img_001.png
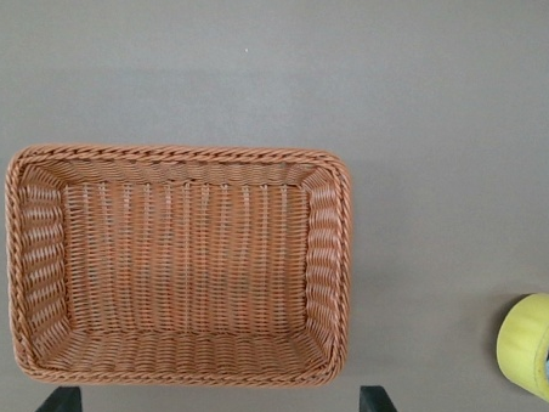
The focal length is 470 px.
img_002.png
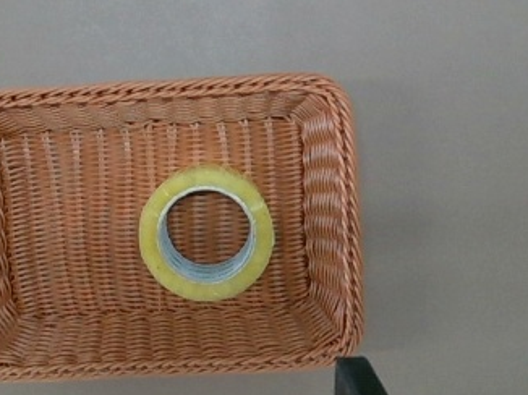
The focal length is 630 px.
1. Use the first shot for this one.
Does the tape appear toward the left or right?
Right
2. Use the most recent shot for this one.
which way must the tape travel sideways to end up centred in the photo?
Right
